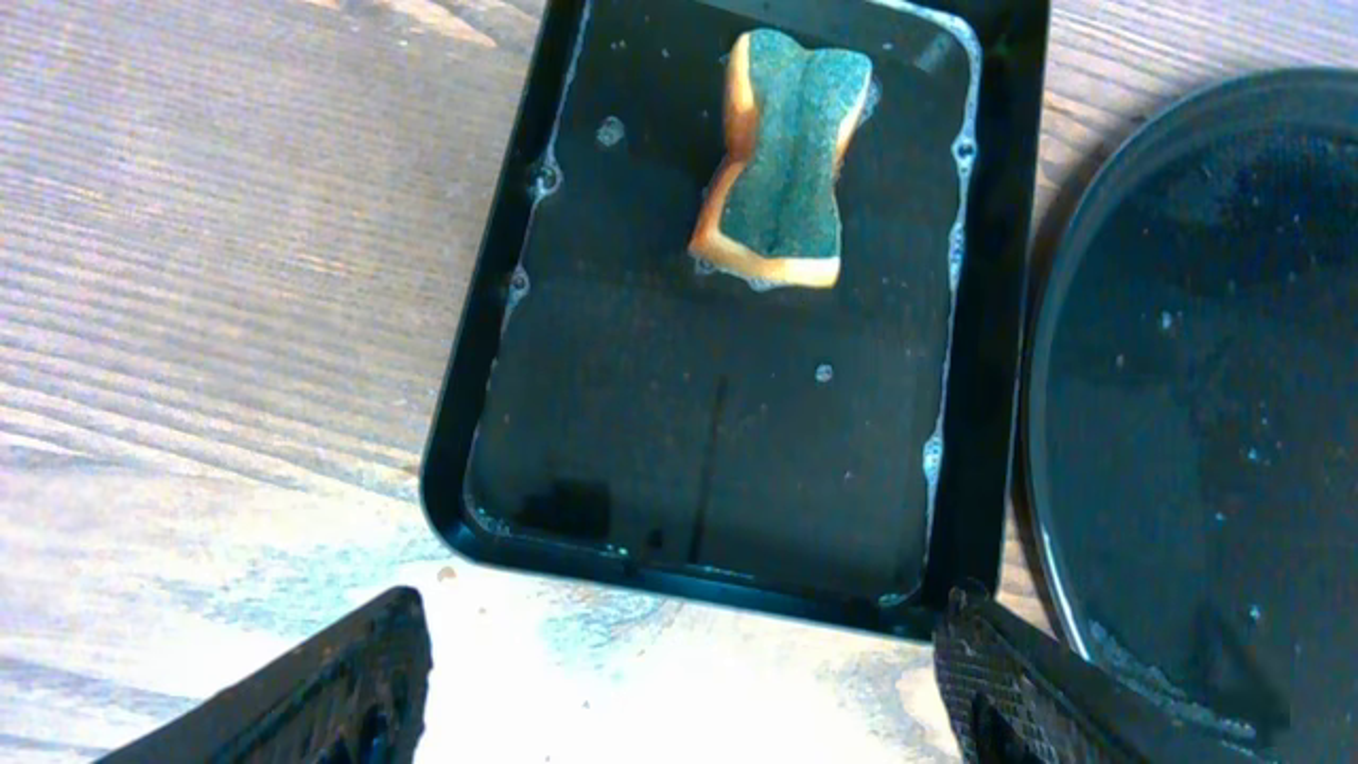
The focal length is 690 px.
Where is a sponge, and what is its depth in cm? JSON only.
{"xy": [767, 234], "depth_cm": 24.4}
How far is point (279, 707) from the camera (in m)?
0.064
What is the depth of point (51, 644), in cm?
21.0
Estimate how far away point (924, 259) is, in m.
0.281
